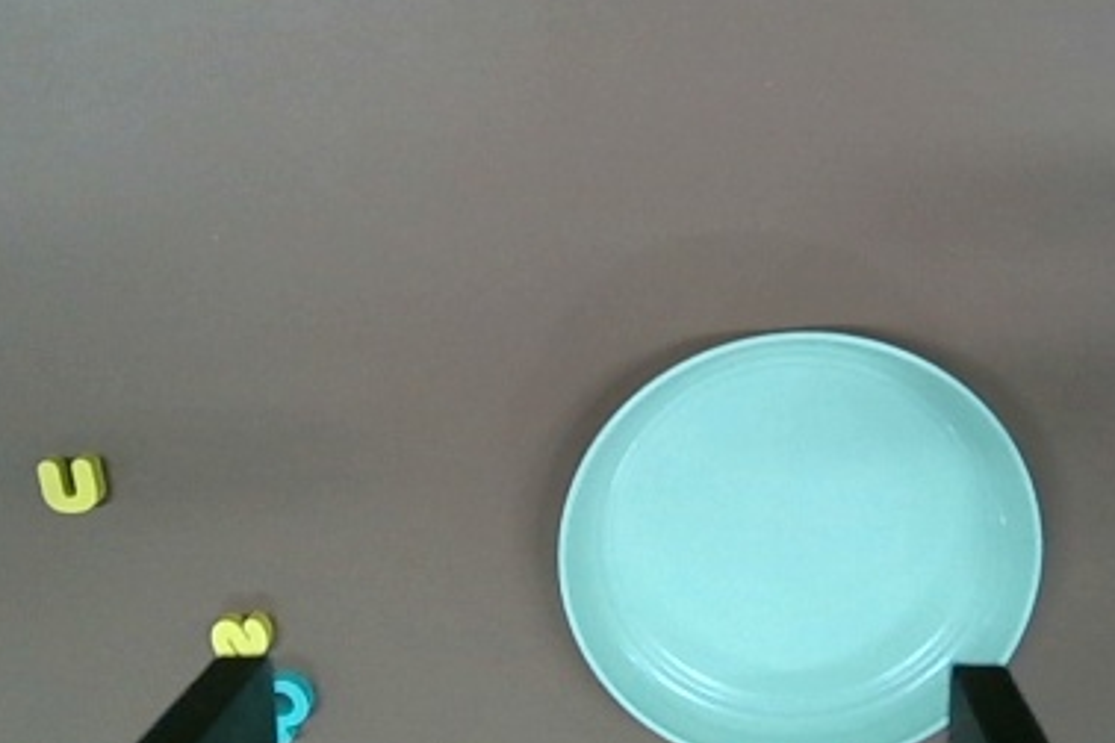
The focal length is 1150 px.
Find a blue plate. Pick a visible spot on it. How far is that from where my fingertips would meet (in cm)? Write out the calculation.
Where the fingertips would meet: pixel (622, 688), depth: about 16.4 cm
Blue plate: pixel (797, 532), depth: about 48.7 cm
Ahead = object depth - fingertip depth = 48.7 - 16.4 = 32.3 cm
Right of the fingertips: about 5.4 cm
Down from the fingertips: about 5.1 cm
Total distance = sqrt(ahead^2 + right^2 + down^2) = sqrt(32.3^2 + 5.4^2 + 5.1^2) = 33.1 cm
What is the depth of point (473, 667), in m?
0.508
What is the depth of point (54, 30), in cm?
44.6
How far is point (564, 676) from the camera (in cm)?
50.9
